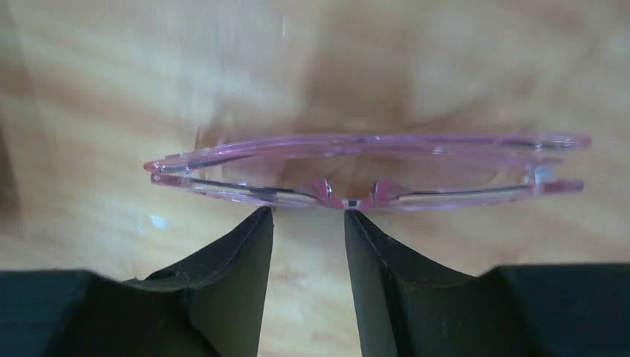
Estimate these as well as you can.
Pixel column 153, row 96 further away than pixel column 134, row 184? Return a boolean.
false
which one is more distant pixel column 558, row 58 or pixel column 385, row 321
Answer in a sentence.
Pixel column 558, row 58, it's more distant.
Estimate the distance that separates pixel column 409, row 316 and pixel column 236, row 134. (Unit: centimetres) Tell me briefly.
Approximately 10.2 cm.
How far does pixel column 317, row 142 lie from the point of view of this shot? (Unit: centimetres) Answer in a sentence.
Its depth is about 13.5 cm.
